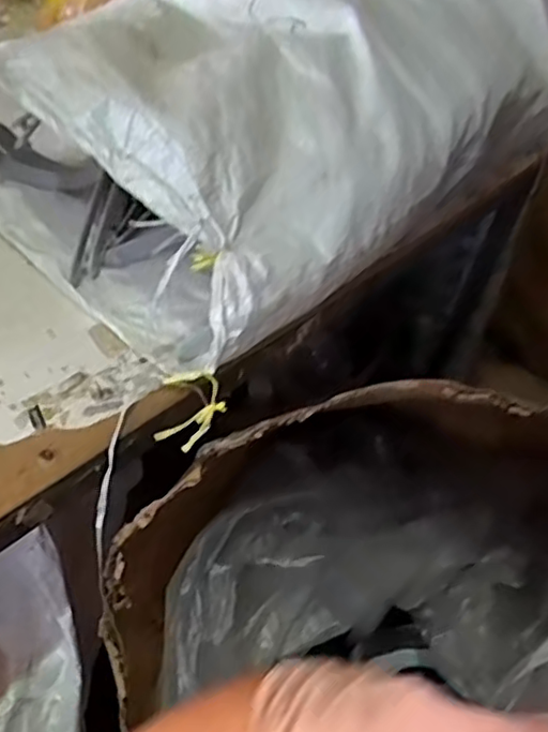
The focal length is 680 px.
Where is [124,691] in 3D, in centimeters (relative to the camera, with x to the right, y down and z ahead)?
(-13.6, 29.5, 60.2)

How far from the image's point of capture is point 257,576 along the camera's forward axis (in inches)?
27.54

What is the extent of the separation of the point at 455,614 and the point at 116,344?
500mm

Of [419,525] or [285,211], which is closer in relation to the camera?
[285,211]

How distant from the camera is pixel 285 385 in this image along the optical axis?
1.33m

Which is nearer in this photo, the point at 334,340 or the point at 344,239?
the point at 344,239

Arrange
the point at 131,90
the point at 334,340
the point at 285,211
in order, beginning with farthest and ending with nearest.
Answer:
the point at 334,340 > the point at 285,211 > the point at 131,90

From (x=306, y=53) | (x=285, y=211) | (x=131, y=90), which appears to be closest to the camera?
(x=131, y=90)

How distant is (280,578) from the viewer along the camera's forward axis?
704 millimetres

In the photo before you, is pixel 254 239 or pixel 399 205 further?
pixel 399 205

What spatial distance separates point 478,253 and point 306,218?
2.742 ft

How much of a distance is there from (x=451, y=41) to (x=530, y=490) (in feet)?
1.96

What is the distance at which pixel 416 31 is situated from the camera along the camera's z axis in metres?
0.78

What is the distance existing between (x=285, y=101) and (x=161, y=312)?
0.24 meters

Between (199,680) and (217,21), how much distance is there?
0.70 meters

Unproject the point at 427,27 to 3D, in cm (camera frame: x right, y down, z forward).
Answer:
(17.3, -38.4, 80.3)

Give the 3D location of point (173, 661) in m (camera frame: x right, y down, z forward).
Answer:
(-0.095, 0.280, 0.631)

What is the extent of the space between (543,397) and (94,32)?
5.645 ft

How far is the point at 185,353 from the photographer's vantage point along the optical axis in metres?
0.63

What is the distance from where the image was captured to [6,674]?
0.66 meters

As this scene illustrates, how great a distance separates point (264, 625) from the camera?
70.6 centimetres

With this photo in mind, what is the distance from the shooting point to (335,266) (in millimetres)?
644

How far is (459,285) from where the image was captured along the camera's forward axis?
4.698 ft
